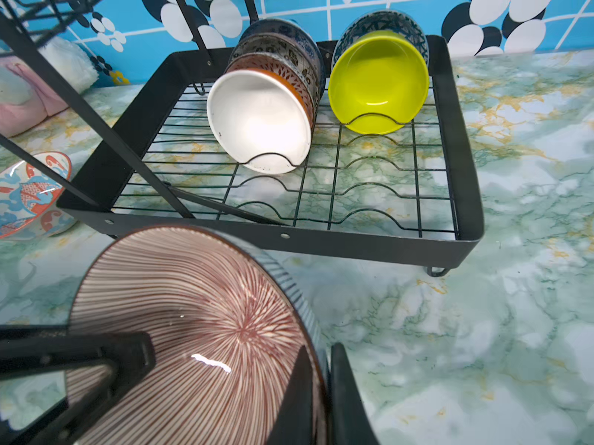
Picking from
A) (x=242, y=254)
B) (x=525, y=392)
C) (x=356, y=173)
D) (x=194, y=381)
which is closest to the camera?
(x=242, y=254)

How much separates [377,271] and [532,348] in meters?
0.134

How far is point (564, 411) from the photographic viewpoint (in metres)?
0.175

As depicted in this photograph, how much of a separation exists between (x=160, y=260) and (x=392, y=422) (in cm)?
20.1

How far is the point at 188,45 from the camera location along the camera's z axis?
481mm

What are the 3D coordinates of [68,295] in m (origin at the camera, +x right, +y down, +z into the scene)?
(-0.254, 0.076, 0.295)

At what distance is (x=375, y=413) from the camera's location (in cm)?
19.6

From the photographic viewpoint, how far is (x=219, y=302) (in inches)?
5.37

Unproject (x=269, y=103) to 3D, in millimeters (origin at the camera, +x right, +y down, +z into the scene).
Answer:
(-31, -134, 299)

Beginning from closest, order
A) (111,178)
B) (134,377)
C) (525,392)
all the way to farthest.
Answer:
1. (134,377)
2. (525,392)
3. (111,178)

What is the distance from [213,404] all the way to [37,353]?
0.075 meters

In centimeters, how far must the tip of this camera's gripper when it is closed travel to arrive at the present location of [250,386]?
5.3

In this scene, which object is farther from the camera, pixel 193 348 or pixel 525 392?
pixel 525 392

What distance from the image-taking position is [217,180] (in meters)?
0.342

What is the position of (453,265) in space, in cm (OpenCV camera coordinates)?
(13.5, 3.5, 20.8)

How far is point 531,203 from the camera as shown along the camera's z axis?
10.12 inches

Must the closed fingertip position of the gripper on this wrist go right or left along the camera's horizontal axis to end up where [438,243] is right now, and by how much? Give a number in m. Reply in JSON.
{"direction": "right", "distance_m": 0.101}

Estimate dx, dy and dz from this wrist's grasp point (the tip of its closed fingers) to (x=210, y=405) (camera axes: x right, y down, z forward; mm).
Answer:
(-49, 37, 34)

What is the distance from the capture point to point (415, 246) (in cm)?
19.1

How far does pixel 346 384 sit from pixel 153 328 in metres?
0.111

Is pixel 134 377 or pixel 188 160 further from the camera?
pixel 188 160

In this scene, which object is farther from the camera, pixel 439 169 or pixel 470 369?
pixel 439 169

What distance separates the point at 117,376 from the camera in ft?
0.356

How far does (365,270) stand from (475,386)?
12.0cm

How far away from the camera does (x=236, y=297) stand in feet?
0.435

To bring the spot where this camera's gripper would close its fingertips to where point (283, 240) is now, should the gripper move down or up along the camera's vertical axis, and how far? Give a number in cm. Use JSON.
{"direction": "up", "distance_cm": 3.4}

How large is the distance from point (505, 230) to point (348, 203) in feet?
0.539
